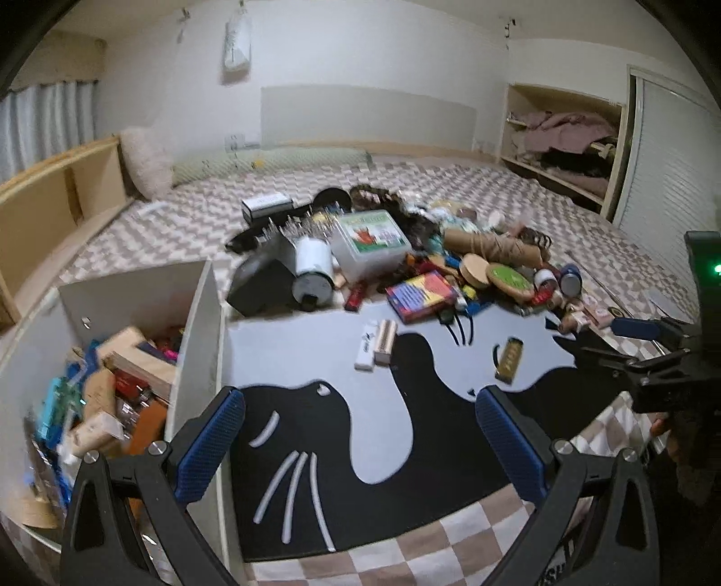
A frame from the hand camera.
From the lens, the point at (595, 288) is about 18.4 in away.
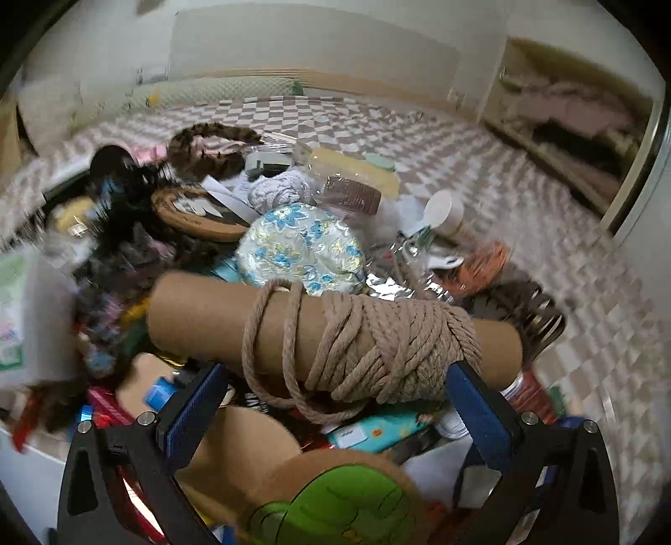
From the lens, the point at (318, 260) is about 7.0 in away.
